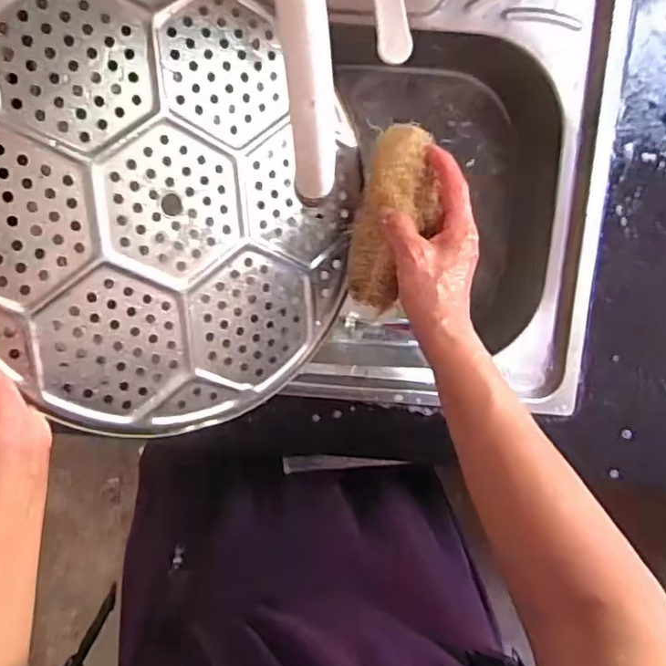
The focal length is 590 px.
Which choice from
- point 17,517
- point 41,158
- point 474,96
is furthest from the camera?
point 474,96

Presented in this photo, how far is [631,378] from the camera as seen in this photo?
591 millimetres

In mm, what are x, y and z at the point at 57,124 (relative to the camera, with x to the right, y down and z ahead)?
(-202, -153, 402)

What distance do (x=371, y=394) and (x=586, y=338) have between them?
202 millimetres

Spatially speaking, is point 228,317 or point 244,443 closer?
point 228,317

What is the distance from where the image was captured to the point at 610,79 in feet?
1.76

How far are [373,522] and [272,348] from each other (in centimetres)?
21.4

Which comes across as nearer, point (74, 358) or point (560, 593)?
point (560, 593)

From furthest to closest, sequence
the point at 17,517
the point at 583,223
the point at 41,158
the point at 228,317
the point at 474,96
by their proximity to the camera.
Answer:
the point at 474,96 > the point at 583,223 > the point at 228,317 > the point at 41,158 > the point at 17,517

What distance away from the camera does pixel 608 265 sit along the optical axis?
0.57 metres

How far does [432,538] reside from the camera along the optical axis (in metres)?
0.62

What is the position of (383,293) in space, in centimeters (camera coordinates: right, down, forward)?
(3.8, -3.4, 49.5)

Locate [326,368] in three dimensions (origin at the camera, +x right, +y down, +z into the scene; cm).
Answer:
(-1.1, 3.3, 57.3)

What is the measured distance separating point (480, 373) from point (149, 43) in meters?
0.35

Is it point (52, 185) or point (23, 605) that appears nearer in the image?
point (23, 605)

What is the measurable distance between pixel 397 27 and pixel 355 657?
0.41 m

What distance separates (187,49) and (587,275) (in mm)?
399

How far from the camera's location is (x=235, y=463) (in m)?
0.64

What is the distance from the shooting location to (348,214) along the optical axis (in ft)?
1.82

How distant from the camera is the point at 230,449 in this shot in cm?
65.2

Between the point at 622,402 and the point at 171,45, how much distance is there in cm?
51.2

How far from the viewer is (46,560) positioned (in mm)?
1258

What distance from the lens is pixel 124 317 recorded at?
1.481 feet
